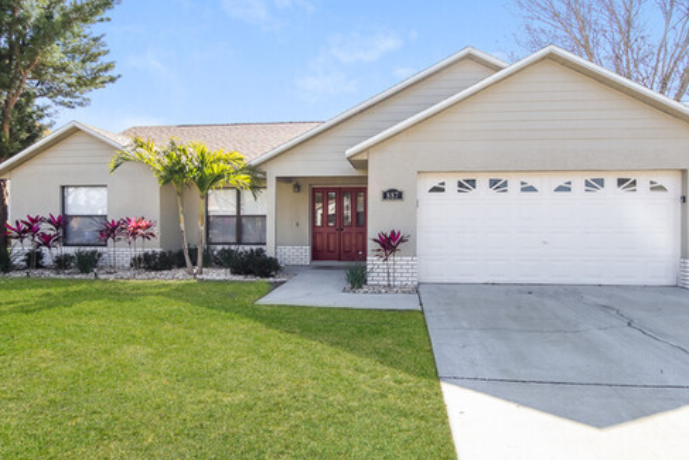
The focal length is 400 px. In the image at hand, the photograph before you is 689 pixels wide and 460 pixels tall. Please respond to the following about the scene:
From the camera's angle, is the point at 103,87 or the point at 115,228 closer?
the point at 115,228

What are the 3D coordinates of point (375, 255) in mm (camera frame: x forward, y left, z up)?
(8584, -670, -551)

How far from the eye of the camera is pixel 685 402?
10.9ft

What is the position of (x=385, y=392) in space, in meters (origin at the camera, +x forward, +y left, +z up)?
(3.52, -0.36, -1.44)

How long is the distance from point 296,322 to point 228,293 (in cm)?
262

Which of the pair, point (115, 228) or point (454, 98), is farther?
point (115, 228)

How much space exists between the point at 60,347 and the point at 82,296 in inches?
131

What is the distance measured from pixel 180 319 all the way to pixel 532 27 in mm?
18605

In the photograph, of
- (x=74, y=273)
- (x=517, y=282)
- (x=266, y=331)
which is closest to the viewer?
(x=266, y=331)

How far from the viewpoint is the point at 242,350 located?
463 cm

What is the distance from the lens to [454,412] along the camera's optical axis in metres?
3.17

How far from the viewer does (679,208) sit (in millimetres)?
7960

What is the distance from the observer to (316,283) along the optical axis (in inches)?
358

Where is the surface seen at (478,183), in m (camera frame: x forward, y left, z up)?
(8.54, -2.86, 0.99)

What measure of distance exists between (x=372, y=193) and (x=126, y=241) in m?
7.74

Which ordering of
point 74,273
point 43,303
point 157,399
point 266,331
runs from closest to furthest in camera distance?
point 157,399, point 266,331, point 43,303, point 74,273

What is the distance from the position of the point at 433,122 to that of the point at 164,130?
11.7m

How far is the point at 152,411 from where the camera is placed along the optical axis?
3194 mm

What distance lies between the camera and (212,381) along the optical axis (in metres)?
3.76

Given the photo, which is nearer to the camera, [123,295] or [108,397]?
[108,397]

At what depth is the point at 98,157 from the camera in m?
11.9

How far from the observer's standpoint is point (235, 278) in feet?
32.3

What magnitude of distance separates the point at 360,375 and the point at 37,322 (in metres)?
4.92
